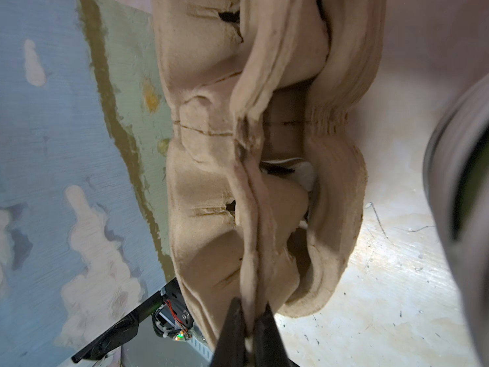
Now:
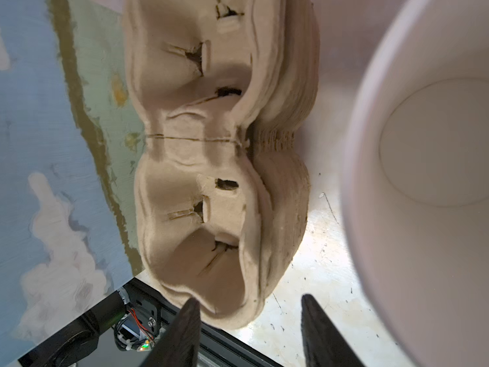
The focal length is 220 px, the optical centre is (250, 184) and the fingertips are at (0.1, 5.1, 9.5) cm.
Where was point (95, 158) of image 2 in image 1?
[128, 167]
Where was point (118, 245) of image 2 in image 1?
[151, 252]
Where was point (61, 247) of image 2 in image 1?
[97, 257]
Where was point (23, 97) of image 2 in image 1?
[59, 111]
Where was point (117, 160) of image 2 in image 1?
[150, 167]
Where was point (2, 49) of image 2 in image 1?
[37, 64]
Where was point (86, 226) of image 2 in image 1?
[121, 236]
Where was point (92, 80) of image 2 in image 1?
[124, 87]
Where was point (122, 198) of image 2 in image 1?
[155, 206]
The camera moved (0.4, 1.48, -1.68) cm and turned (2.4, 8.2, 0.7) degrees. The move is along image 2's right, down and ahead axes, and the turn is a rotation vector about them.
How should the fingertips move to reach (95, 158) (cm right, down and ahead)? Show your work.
Same point in image 1: (128, 167)
Lens distortion: small
With the camera's turn undone = (128, 167) rotated by (-2.4, -8.2, -0.7) degrees = (83, 177)
Disparity in y = 177 - 158 = 19 px
Pixels from centre = 177 - 184 = -7 px
Depth = (focal length × move down - pixels from centre × move ahead) / disparity = (220 × 1.48 - (-7) × (-1.68)) / 19 = (325.6 - 11.76) / 19 = 313.84 / 19 = 16.5 cm
Right of the camera ≈ -11.6 cm
Down from the camera ≈ -1.8 cm
Offset = (right, down, depth) - fingertips = (-11.6, -1.8, 16.5) - (0.1, 5.1, 9.5) = (-11.7, -6.9, 7.0) cm
If I closed now, would that point be between the fingertips? no
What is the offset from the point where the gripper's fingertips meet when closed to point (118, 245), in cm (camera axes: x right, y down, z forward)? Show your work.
Same point in image 1: (151, 252)
Lens distortion: small
With the camera's turn undone = (151, 252) rotated by (-2.4, -8.2, -0.7) degrees = (109, 270)
Disparity in y = 270 - 245 = 25 px
Pixels from centre = 270 - 184 = 86 px
Depth = (focal length × move down - pixels from centre × move ahead) / disparity = (220 × 1.48 - 86 × (-1.68)) / 25 = (325.6 - (-144.48)) / 25 = 470.08 / 25 = 18.8 cm
Right of the camera ≈ -11.3 cm
Down from the camera ≈ 4.9 cm
Offset = (right, down, depth) - fingertips = (-11.3, 4.9, 18.8) - (0.1, 5.1, 9.5) = (-11.4, -0.2, 9.3) cm
If I closed now, would that point be between the fingertips? no
